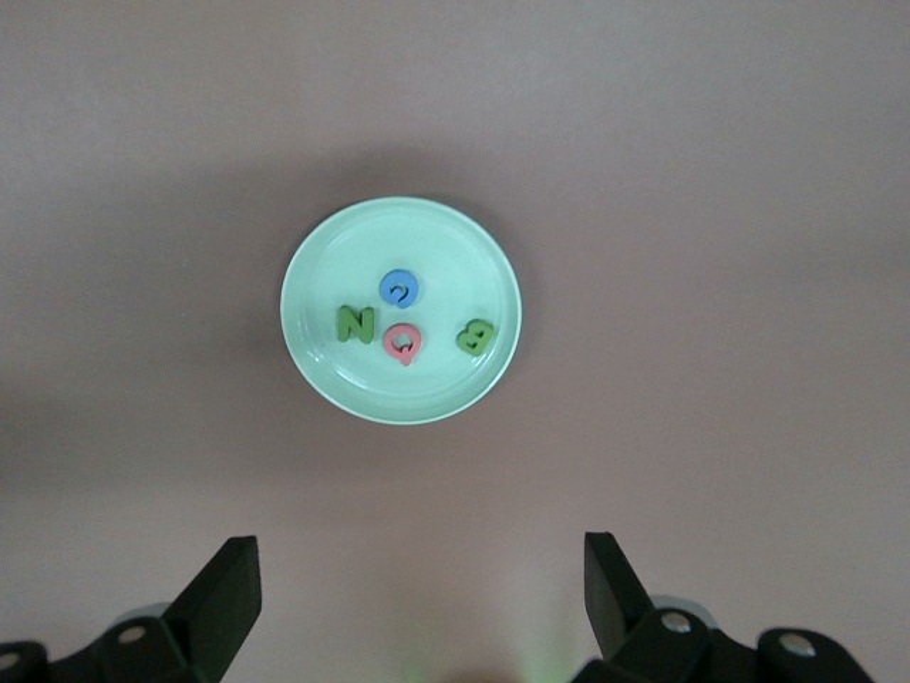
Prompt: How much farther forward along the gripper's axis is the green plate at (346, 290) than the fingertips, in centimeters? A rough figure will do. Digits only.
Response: 32

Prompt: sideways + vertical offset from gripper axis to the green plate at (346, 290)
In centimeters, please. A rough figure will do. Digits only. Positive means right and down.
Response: (-8, -7)

